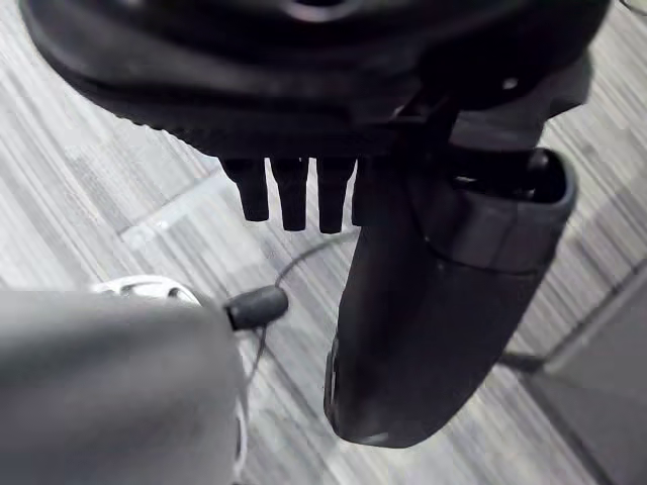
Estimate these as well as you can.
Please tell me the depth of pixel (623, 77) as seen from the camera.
76.1 centimeters from the camera.
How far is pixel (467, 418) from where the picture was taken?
About 64.4 centimeters from the camera.
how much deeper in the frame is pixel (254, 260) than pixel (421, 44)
60.5 centimeters farther.
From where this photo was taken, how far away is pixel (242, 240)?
About 64.7 centimeters from the camera.
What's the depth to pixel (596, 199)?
It's 71.6 centimeters away.
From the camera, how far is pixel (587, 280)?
About 68.6 centimeters.
